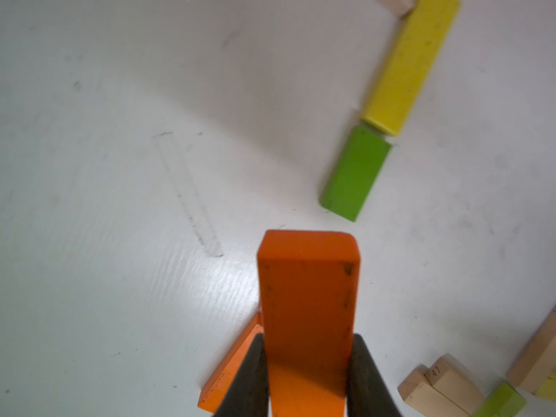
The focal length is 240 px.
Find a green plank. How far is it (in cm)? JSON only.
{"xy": [356, 171], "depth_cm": 17.1}
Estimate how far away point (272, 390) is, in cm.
8.5
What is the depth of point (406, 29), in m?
0.157
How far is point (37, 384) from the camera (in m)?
0.182
